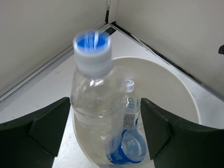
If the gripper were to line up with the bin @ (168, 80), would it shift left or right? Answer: right
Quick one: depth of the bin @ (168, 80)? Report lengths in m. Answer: 0.256 m
